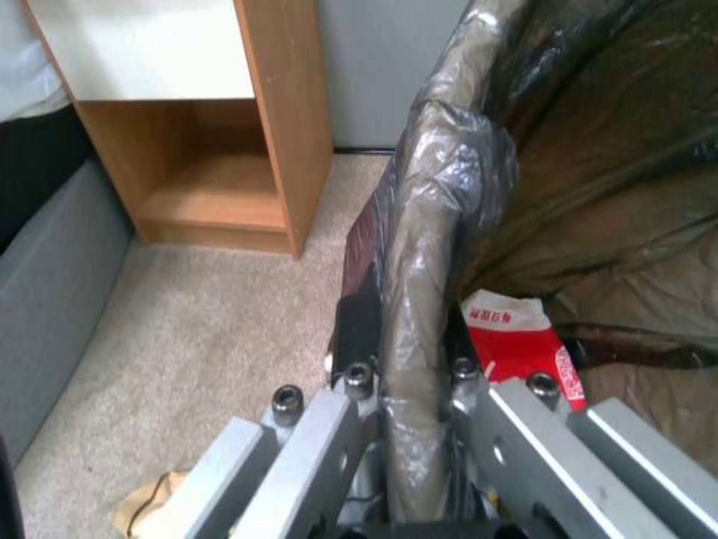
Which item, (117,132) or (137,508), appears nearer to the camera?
(137,508)

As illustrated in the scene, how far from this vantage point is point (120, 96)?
0.646 m

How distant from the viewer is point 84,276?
2.411ft

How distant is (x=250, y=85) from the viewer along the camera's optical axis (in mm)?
589

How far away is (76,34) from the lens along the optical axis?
590mm

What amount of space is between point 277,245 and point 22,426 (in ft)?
1.670

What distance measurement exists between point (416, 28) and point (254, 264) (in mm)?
525

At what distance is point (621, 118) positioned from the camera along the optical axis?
0.192 m

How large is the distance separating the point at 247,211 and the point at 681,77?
0.767 meters

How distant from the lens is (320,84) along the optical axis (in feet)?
2.818

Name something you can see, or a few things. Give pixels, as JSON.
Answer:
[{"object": "red-and-white wrapper", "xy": [515, 337]}]

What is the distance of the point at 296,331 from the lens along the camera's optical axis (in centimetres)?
72.2

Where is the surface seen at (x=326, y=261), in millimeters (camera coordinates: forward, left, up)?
(811, 70, 22)

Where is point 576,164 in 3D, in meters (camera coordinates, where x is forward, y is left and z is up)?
(0.211, -0.126, 0.048)

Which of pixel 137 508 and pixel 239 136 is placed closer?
pixel 137 508

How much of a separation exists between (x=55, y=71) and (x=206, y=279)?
0.387m

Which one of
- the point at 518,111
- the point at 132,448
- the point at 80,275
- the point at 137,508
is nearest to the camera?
the point at 518,111

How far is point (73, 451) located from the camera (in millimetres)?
636
